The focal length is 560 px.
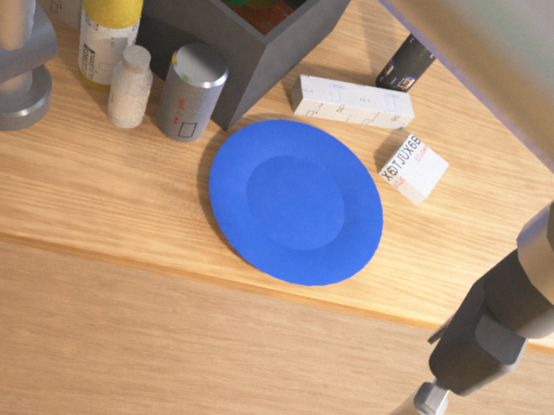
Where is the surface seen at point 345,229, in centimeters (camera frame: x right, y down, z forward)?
(9.0, 2.9, 73.8)

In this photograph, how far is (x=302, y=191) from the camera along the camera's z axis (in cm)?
74.4

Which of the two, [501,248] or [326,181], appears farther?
[501,248]

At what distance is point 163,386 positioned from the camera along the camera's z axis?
1.279m

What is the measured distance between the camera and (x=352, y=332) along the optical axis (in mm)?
1509

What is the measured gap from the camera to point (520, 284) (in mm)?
306

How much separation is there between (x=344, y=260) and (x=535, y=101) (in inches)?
19.21

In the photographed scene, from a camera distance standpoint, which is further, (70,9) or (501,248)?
(501,248)

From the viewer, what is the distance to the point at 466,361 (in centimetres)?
32.5

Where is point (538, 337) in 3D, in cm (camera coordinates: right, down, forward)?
(14.8, 7.4, 32.3)

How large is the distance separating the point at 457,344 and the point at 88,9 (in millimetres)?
512

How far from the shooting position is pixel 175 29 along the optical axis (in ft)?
2.206

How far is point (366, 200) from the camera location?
763mm

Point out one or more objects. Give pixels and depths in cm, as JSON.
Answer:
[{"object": "plate", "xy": [295, 203], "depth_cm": 73.1}, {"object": "bottle", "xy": [130, 88], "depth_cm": 63.1}, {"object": "box", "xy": [351, 102], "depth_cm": 80.4}, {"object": "can", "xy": [190, 91], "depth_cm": 62.5}]

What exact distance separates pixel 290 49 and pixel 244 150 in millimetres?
146

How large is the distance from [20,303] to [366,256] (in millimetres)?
888

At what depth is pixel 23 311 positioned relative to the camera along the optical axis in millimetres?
1245
